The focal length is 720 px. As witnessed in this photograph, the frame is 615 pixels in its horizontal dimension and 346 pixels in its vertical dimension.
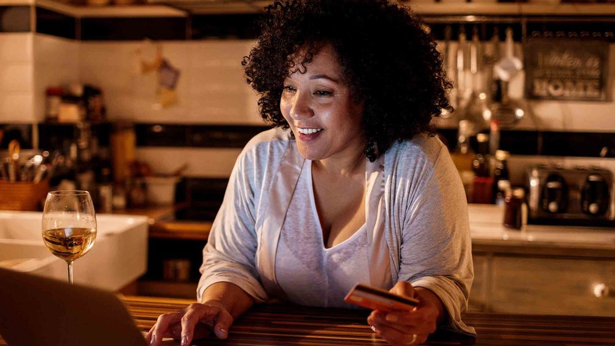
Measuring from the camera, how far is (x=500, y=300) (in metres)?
2.77

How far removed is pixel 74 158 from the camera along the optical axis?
323cm

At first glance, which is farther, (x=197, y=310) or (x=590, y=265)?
(x=590, y=265)

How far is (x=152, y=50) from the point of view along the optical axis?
3528 mm

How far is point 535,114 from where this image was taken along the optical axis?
132 inches

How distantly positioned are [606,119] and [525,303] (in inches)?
42.3

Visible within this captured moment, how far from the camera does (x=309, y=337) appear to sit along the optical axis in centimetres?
121

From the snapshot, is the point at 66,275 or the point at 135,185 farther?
the point at 135,185

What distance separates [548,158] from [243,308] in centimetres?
236

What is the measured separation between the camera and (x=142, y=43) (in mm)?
3527

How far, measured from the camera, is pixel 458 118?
3389mm

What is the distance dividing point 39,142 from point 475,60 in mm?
1997

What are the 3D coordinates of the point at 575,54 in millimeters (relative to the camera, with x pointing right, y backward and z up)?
(1209, -3312, 536)

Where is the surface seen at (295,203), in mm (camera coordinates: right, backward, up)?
(-27, -1595, -68)

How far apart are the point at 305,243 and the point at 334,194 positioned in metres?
0.14

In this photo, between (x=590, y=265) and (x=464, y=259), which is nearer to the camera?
(x=464, y=259)

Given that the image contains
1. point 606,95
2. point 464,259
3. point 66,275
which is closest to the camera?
point 464,259

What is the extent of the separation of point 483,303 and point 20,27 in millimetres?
2222

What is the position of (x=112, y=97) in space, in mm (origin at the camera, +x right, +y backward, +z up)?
(-978, -3593, 379)

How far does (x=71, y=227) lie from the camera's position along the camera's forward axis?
1200 mm

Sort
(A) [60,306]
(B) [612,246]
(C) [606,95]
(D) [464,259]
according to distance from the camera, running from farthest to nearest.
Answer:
(C) [606,95]
(B) [612,246]
(D) [464,259]
(A) [60,306]

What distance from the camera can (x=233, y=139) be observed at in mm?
3535

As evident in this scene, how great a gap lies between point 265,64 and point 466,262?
0.63m
